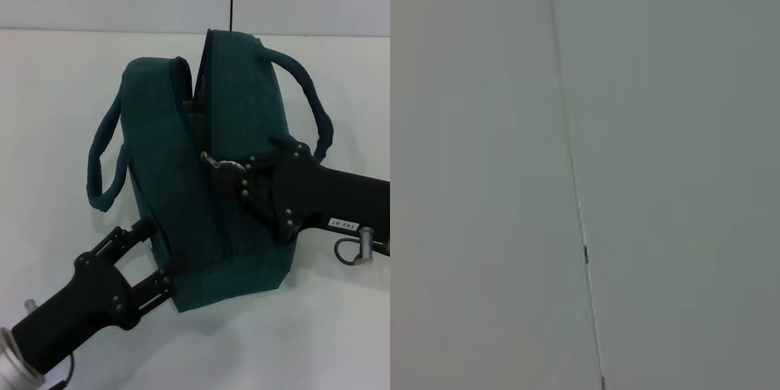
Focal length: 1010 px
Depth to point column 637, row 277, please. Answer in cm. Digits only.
128
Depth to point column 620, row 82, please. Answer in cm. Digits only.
133
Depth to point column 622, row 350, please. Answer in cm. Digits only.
126
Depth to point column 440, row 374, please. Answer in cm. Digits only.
126
